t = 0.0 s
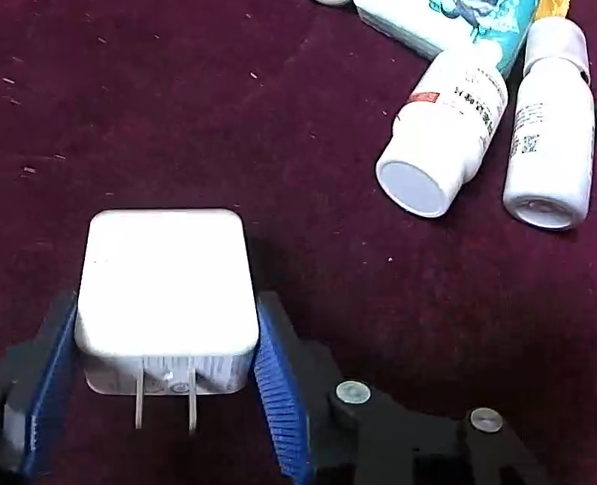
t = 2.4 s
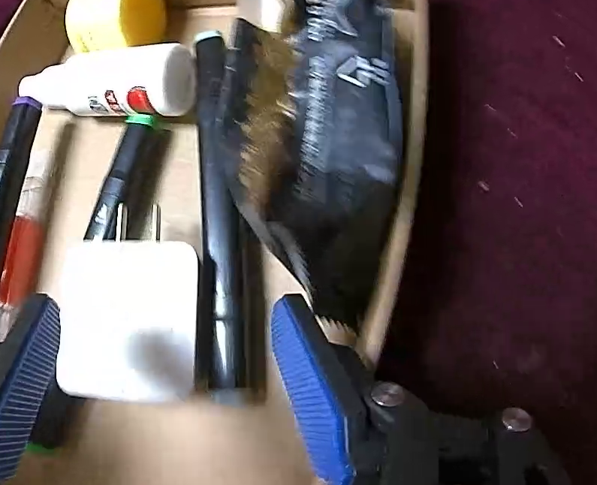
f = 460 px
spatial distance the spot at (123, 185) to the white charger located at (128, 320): 2 in
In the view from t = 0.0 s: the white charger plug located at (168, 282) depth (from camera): 5 in
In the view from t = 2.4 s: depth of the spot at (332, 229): 5 in
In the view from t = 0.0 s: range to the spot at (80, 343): 4 in
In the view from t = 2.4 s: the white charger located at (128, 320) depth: 5 in
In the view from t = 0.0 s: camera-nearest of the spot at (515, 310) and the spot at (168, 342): the spot at (168, 342)
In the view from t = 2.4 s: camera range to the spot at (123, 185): 7 in
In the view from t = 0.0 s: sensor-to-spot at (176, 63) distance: 7 in
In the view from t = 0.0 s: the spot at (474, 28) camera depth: 7 in
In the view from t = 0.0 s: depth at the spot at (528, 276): 6 in
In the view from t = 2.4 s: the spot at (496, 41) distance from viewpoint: 6 in
